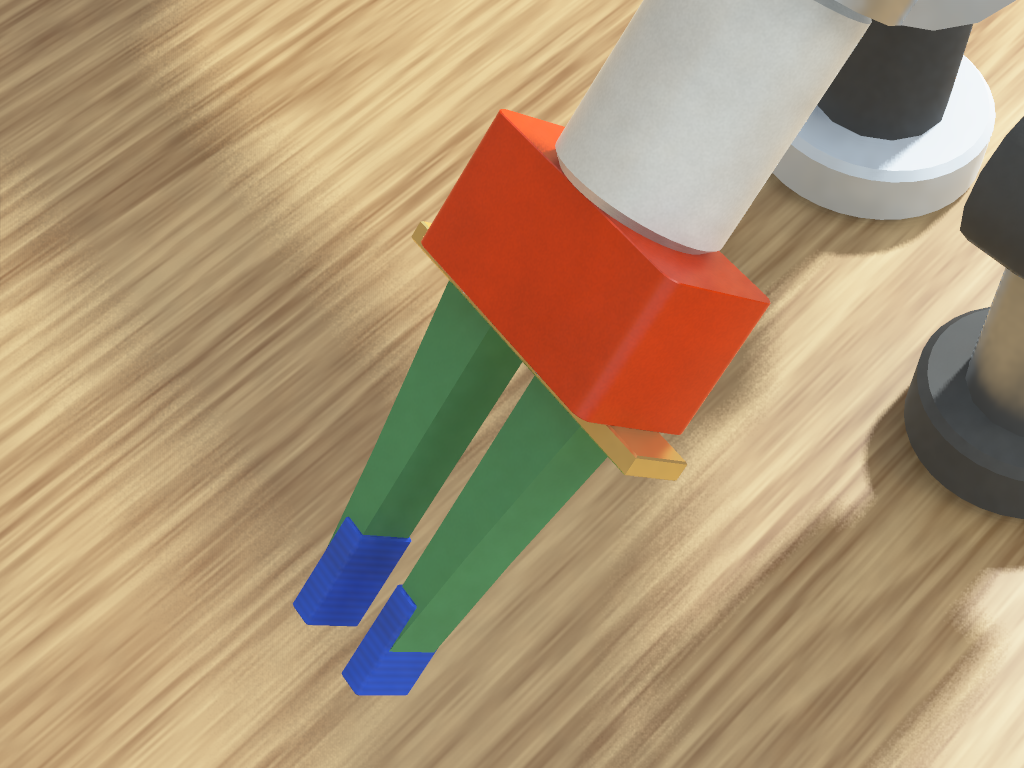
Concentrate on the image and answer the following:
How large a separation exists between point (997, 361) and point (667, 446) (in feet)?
1.41

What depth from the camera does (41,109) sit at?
1047 mm

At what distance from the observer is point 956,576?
906 mm

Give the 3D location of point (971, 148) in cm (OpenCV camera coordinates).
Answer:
(23.0, -11.8, 102.6)

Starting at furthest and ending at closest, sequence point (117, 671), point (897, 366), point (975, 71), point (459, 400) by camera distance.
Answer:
point (975, 71)
point (897, 366)
point (117, 671)
point (459, 400)

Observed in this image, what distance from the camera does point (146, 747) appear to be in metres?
0.83

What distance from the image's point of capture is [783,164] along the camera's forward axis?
1.04 metres

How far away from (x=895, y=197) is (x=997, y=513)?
182 mm

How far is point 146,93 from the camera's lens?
105.9cm

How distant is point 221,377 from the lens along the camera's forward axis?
3.109ft

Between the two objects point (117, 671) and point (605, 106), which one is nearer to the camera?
point (605, 106)

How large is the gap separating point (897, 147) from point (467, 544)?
562mm

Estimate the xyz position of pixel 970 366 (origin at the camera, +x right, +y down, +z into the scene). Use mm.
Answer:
(206, -8, 925)

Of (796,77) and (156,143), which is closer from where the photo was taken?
(796,77)

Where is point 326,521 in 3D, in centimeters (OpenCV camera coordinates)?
(-8.1, 6.0, 90.2)

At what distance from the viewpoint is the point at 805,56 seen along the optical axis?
47.1cm

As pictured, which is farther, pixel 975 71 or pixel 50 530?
pixel 975 71

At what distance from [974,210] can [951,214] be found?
0.682ft

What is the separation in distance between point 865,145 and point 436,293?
0.23 meters

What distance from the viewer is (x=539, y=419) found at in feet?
1.67

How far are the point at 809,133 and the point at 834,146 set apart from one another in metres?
0.01

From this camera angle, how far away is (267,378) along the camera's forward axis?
949 mm

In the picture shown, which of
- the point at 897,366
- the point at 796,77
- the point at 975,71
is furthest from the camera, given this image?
the point at 975,71
